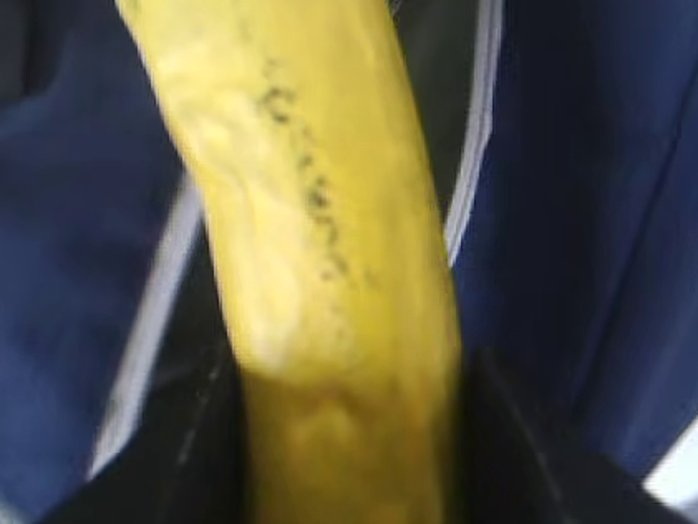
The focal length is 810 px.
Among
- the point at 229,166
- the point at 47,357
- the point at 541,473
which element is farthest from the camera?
the point at 47,357

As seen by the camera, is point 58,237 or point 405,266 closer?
point 405,266

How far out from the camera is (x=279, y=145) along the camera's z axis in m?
0.103

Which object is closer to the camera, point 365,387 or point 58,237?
point 365,387

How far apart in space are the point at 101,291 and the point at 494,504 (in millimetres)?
114

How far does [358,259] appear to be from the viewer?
0.347 feet

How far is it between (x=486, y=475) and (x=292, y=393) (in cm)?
2.7

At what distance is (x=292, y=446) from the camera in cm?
10.8

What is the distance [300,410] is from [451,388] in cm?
2.2

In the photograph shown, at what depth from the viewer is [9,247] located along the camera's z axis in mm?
191

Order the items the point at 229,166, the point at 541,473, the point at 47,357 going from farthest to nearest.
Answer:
the point at 47,357 → the point at 229,166 → the point at 541,473

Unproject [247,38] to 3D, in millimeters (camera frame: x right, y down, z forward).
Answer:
(-13, -28, 101)

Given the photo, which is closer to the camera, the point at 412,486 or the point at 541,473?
the point at 541,473

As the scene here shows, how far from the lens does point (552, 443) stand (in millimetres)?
90

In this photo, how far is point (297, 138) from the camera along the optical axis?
103 millimetres

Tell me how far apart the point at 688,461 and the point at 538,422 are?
0.744 feet

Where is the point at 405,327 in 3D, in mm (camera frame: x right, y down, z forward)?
(8, 9, 108)

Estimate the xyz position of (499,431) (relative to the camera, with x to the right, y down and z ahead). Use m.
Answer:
(0.018, 0.020, 0.098)

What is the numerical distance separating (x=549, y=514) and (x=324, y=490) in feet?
0.121

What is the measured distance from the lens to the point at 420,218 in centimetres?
11.0

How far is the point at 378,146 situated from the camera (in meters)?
0.106

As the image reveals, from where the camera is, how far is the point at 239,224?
0.108m
